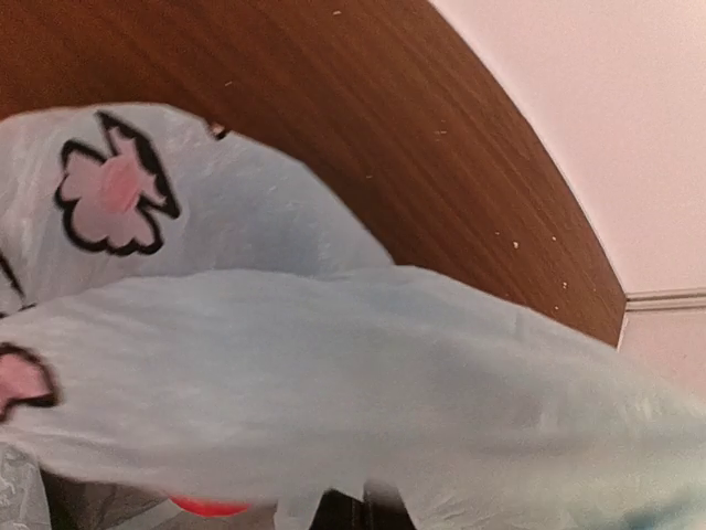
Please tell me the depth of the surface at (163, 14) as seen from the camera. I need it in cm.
20.1 cm
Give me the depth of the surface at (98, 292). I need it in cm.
17.0 cm
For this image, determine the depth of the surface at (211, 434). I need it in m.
0.168 m
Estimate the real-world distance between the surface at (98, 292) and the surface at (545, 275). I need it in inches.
16.3 in
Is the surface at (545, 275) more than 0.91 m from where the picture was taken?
no
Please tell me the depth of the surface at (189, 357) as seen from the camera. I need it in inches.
7.0 in
